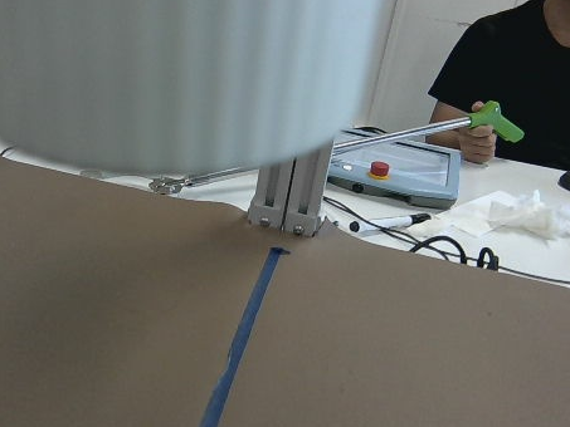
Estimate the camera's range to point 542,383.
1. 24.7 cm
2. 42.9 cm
2.
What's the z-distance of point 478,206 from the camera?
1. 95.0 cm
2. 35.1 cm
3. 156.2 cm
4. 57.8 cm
1.
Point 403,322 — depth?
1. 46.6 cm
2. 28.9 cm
1.
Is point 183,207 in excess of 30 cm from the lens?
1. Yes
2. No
1.
